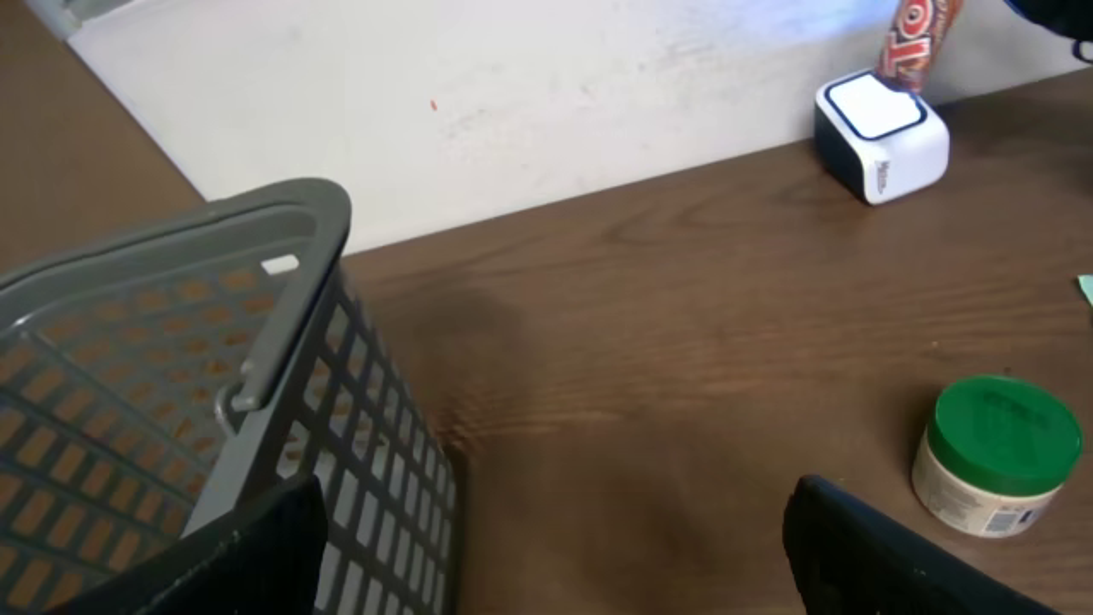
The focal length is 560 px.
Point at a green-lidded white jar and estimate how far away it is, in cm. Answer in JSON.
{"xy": [999, 450], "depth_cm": 29.8}
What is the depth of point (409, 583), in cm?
33.0
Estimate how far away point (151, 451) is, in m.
0.444
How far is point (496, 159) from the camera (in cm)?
71.1
